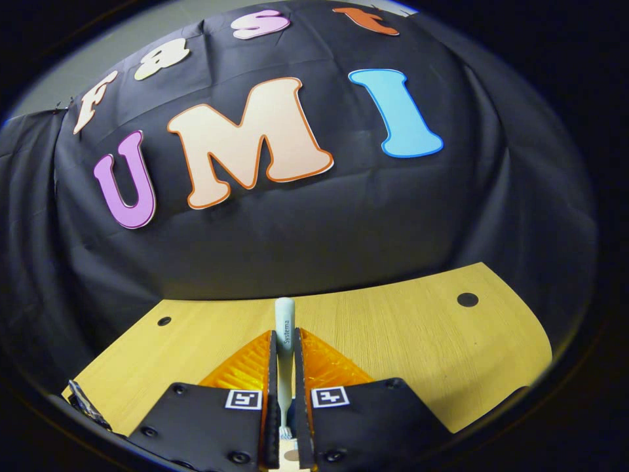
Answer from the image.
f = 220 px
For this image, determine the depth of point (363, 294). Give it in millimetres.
515 mm.
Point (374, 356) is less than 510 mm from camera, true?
Yes.
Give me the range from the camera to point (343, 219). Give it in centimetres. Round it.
50 cm.
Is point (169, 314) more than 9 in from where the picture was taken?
Yes.
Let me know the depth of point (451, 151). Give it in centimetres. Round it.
42 cm.
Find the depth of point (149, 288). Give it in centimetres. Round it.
56 cm.
